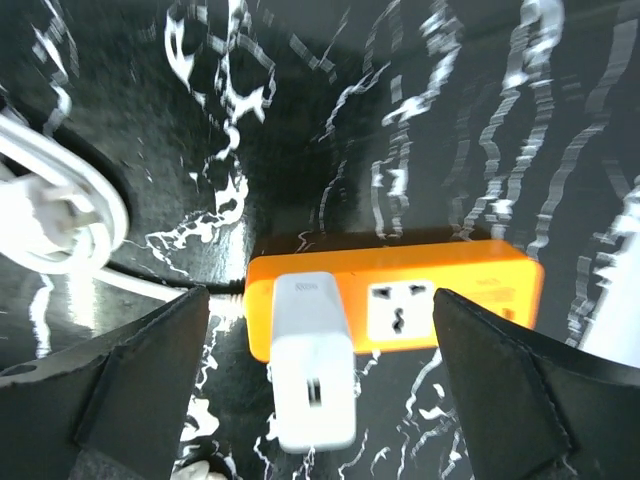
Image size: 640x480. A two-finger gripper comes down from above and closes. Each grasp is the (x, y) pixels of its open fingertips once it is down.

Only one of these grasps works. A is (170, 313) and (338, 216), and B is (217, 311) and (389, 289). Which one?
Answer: B

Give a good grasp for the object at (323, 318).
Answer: [[241, 306], [373, 359]]

